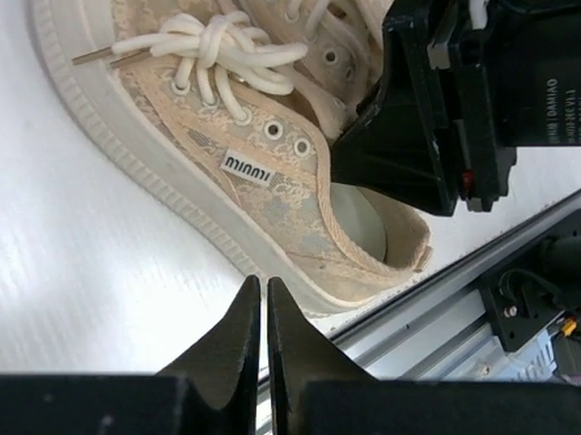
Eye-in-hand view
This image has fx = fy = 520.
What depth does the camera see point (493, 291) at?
0.421 m

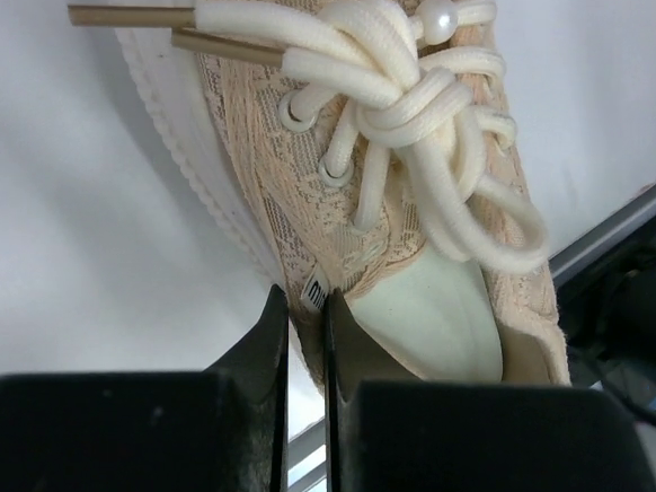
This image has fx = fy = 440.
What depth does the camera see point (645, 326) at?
0.231 m

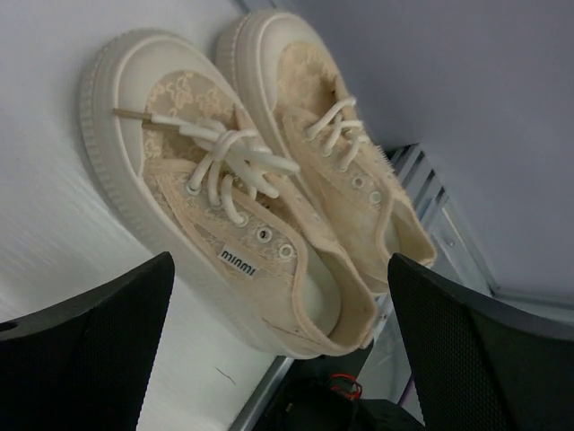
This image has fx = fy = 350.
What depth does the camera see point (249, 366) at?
0.281 m

